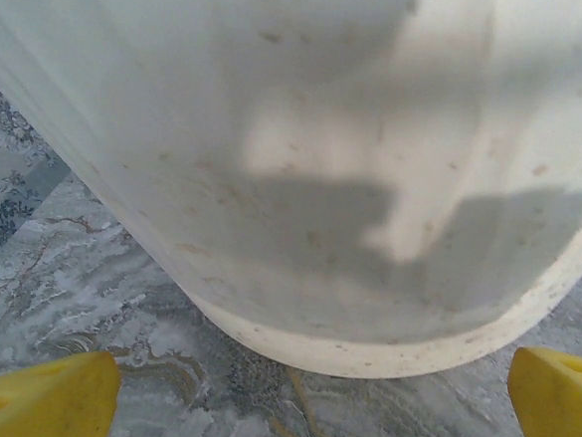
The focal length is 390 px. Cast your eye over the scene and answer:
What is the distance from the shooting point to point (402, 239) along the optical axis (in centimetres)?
7.3

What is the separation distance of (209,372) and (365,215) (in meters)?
0.124

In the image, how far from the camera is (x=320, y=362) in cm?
13.9

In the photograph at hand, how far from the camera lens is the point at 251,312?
11.8 cm

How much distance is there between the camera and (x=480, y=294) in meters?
0.094

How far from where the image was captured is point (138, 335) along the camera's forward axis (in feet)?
0.593

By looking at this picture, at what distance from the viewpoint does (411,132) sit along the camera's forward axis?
54mm

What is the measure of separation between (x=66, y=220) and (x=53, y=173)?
9.5 cm

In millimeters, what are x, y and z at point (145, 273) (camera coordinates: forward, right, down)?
(205, -76, 29)

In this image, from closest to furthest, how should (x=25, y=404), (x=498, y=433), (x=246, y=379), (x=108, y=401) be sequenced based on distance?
(x=25, y=404) → (x=108, y=401) → (x=498, y=433) → (x=246, y=379)

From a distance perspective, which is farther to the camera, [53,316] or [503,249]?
[53,316]

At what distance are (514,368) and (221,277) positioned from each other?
0.075 meters

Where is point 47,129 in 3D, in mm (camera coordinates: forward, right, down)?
(83, -51, -18)

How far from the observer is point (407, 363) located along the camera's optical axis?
0.130 meters

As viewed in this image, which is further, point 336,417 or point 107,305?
point 107,305

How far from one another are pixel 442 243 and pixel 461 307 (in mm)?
34

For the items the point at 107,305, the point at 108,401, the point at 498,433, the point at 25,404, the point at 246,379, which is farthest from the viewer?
the point at 107,305

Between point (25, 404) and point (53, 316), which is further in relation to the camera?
point (53, 316)

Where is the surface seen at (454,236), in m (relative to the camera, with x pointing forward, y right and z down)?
(0.072, 0.031, 0.003)

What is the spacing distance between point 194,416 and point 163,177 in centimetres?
11.7

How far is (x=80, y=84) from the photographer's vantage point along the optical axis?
0.201 feet

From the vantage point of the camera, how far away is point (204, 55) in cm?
5.1
